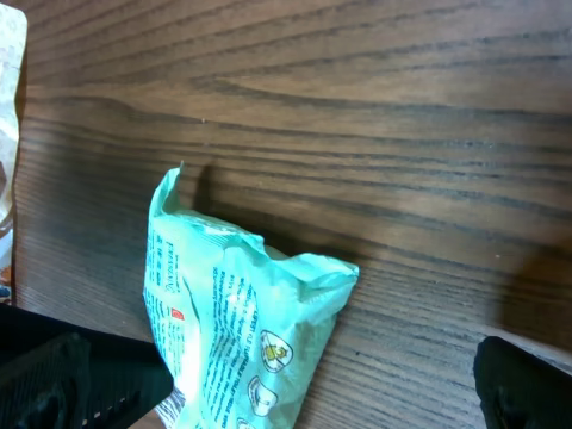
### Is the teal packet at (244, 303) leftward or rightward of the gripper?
left

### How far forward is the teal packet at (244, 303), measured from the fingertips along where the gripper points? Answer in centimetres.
3

